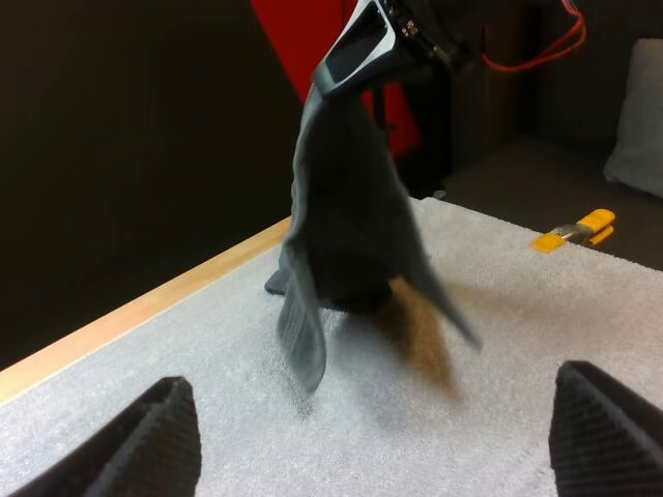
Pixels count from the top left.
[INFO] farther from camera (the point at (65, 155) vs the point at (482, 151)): The point at (482, 151).
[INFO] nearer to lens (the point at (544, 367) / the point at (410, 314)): The point at (544, 367).
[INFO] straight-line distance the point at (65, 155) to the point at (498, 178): 91.2 centimetres.
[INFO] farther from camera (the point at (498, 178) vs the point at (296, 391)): The point at (498, 178).
